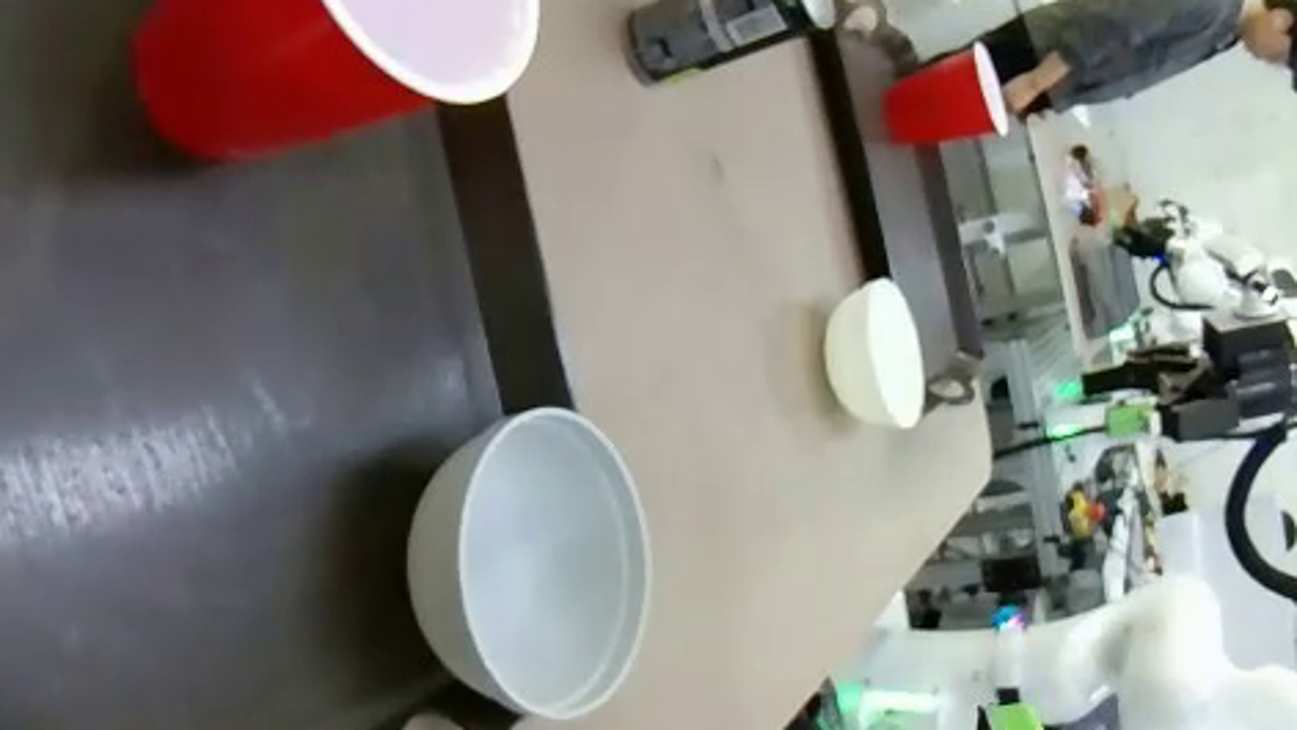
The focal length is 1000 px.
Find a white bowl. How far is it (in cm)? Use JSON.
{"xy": [527, 541], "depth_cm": 40.1}
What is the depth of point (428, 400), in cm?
39.6
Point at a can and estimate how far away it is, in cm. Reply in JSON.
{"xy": [772, 1], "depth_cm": 51.5}
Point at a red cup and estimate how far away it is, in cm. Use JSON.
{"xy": [948, 100], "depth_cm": 93.5}
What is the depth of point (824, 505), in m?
0.741
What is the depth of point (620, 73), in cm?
57.3
